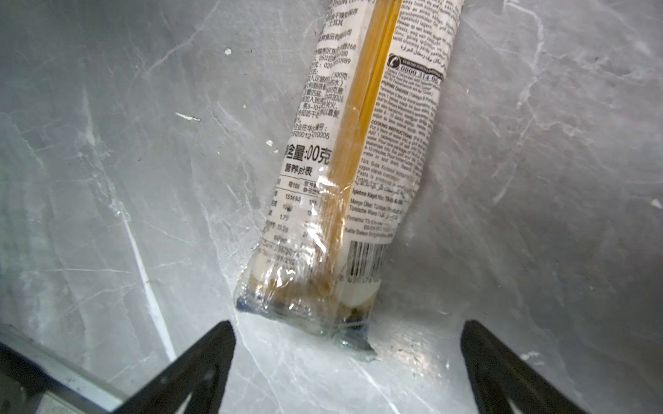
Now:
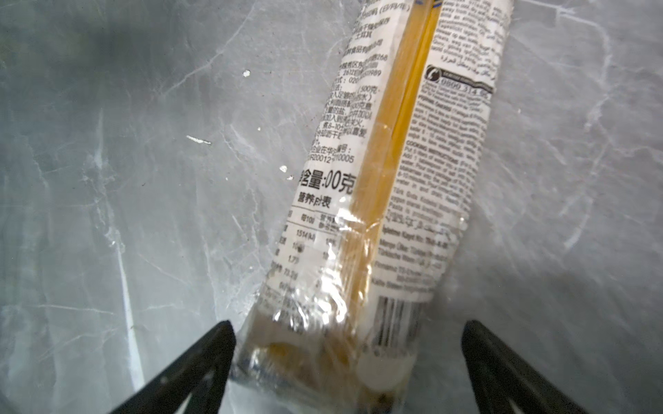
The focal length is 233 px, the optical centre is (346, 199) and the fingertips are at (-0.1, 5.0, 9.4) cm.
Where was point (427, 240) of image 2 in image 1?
[386, 198]
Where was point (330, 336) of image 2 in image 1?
[315, 271]
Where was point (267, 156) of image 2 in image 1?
[253, 131]
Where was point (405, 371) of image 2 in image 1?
[371, 292]
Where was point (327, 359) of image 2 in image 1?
[314, 287]
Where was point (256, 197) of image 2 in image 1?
[247, 168]
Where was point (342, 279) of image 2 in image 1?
[323, 230]
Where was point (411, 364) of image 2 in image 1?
[375, 287]
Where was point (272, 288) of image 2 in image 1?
[268, 240]
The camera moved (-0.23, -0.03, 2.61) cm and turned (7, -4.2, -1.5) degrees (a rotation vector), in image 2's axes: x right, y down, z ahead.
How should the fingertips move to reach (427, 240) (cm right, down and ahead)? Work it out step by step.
Same point in image 1: (386, 198)
Lens distortion: small
Without the rotation = (386, 198) rotated by (-7, 4.2, 1.5) degrees = (404, 228)
Disparity in x = 404 - 427 = -23 px
Pixels from centre = 404 - 346 = 58 px
Depth = (focal length * move right - pixels from centre * move ahead) / disparity = (233 * (-0.23) - 58 * 2.61) / (-23) = (-53.59 - 151.38) / (-23) = -204.97 / (-23) = 8.9 cm
Right of the camera = (x - centre x) * depth / focal length = (427 - 346) * 8.9 / 233 = 3.1 cm
Down from the camera = (y - centre y) * depth / focal length = (240 - 199) * 8.9 / 233 = 1.6 cm
From the fingertips = (right, down, depth) - fingertips = (3.1, 1.6, 8.9) - (-0.1, 5.0, 9.4) = (3.2, -3.4, -0.5) cm
If I closed now, would that point be between the fingertips? no
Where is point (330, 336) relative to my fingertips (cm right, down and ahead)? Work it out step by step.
Same point in image 1: (315, 271)
Lens distortion: small
Without the rotation = (315, 271) rotated by (-7, 4.2, 1.5) degrees = (329, 302)
Disparity in y = 302 - 336 = -34 px
Pixels from centre = 302 - 199 = 103 px
Depth = (focal length * move down - pixels from centre * move ahead) / disparity = (233 * (-0.03) - 103 * 2.61) / (-34) = (-6.99 - 268.83) / (-34) = -275.82 / (-34) = 8.1 cm
Right of the camera ≈ -0.6 cm
Down from the camera ≈ 4.5 cm
From the fingertips = (right, down, depth) - fingertips = (-0.6, 4.5, 8.1) - (-0.1, 5.0, 9.4) = (-0.5, -0.5, -1.3) cm
If I closed now, would that point be between the fingertips? maybe
